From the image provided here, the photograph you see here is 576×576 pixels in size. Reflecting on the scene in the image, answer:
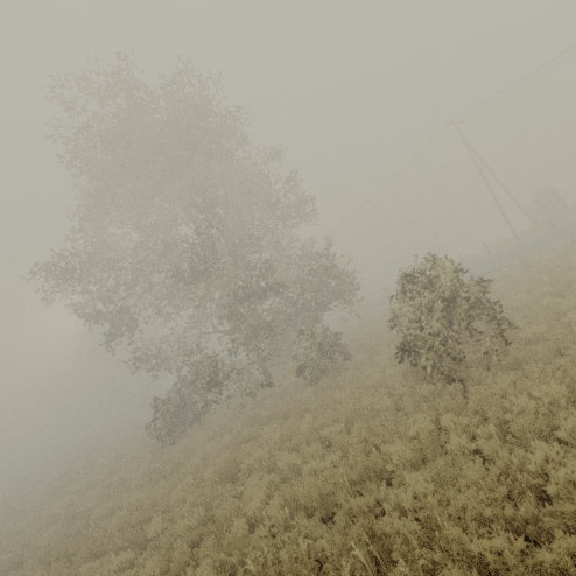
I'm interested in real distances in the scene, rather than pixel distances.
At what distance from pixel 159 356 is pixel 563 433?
2027 cm

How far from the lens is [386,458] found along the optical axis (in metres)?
8.03

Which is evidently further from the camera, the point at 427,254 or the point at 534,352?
the point at 427,254

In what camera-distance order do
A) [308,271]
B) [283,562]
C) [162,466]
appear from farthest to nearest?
[308,271] > [162,466] > [283,562]

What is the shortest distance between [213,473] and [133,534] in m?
2.40

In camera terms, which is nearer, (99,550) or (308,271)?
(99,550)

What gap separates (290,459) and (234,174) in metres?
17.9

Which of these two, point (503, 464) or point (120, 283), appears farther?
point (120, 283)

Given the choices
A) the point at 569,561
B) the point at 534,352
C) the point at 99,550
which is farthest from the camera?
the point at 99,550

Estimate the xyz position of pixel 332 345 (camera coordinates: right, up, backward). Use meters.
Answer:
(2.16, -2.66, -17.94)

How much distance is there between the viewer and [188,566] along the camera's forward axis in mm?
8278

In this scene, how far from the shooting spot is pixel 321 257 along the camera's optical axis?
68.0 ft

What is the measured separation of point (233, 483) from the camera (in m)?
11.4

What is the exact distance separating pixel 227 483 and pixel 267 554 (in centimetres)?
520

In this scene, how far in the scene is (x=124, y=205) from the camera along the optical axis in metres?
22.6

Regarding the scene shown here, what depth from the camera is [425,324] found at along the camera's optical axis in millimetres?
9518

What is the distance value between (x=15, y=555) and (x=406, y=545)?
15075 millimetres

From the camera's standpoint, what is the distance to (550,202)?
103 feet

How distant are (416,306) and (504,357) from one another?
95.0 inches

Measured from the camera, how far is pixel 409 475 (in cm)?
650

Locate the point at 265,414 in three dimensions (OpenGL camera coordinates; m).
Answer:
(-0.88, -4.98, -15.50)

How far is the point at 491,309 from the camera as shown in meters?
10.1
